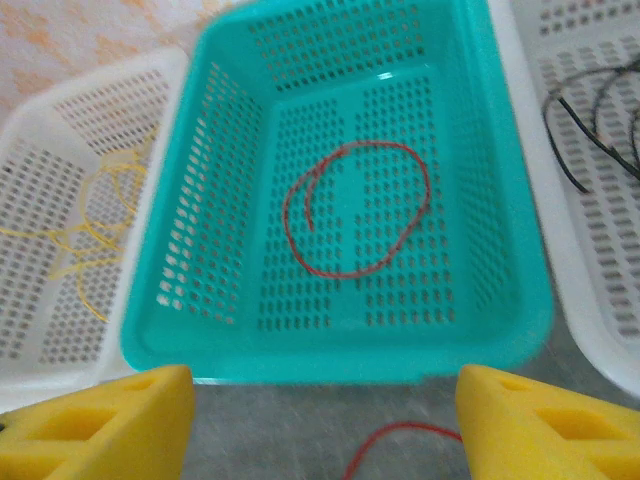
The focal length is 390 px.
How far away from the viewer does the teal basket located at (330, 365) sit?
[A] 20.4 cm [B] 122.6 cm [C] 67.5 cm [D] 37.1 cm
A
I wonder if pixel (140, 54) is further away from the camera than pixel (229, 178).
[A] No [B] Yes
B
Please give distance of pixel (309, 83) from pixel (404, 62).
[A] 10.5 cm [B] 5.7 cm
A
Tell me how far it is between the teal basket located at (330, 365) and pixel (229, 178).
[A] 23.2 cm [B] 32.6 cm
A
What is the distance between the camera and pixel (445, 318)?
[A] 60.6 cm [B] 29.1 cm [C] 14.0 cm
B
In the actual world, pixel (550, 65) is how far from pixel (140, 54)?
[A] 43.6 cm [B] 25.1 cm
A
